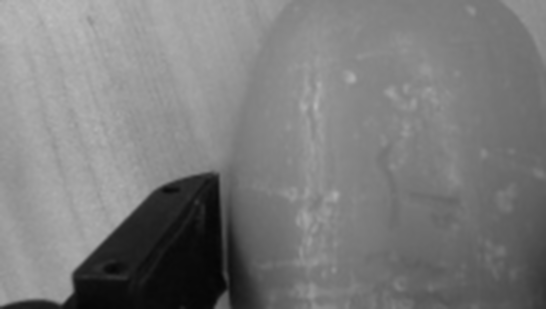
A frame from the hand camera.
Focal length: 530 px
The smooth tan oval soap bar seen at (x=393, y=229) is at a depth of 6.9 cm.
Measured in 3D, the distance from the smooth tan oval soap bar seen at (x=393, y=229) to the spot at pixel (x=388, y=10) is 3.1 cm.
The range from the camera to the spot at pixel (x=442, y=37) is 7.3 cm.
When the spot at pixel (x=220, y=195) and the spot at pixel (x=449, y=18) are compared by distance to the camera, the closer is the spot at pixel (x=449, y=18).
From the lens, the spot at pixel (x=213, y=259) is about 8.8 cm away.
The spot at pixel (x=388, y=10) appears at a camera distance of 7.4 cm.
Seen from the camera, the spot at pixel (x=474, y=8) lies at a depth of 7.4 cm.
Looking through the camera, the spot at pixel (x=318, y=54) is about 7.4 cm away.
